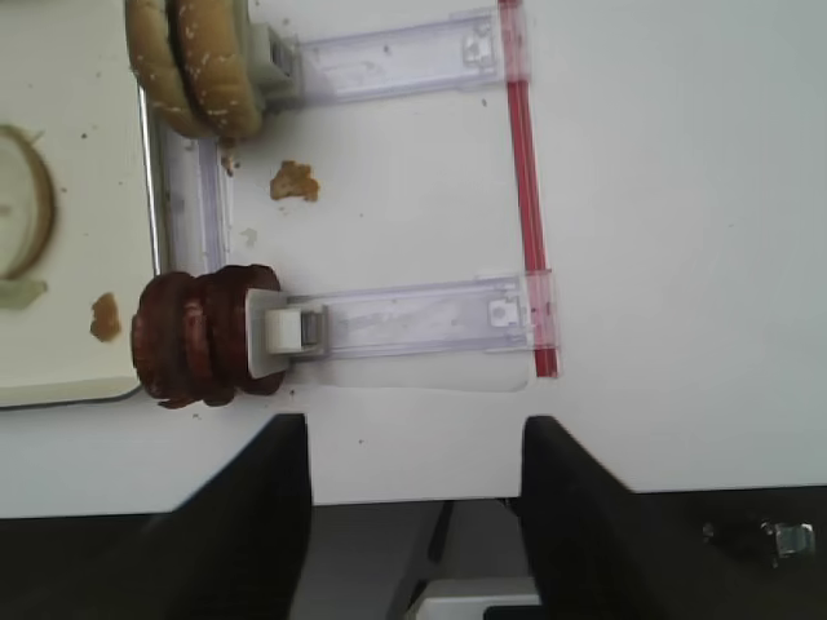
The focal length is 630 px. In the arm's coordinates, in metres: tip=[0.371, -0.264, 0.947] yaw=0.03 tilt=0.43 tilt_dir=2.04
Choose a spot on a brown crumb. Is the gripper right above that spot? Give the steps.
Brown crumb: pixel (291, 181)
Where the gripper would land: (487, 344)
Error right in the picture ≈ -0.103 m
Error up in the picture ≈ 0.083 m
Picture right, in the arm's axes = (cos(yaw), sin(yaw)) = (cos(0.03), sin(0.03)) = (1.000, 0.030)
Picture up, in the arm's axes = (-sin(yaw), cos(yaw)) = (-0.030, 1.000)
Move = error right * picture right + error up * picture up = -0.103 * (1.000, 0.030) + 0.083 * (-0.030, 1.000) = (-0.105, 0.080) m
New position = tip + move = (0.371, -0.264) + (-0.105, 0.080) = (0.266, -0.184) m
Distance to move = sqrt((-0.105)^2 + 0.080^2) = 0.132 m
Lined up (within 0.02 m)? 0.132 >= 0.02, so no
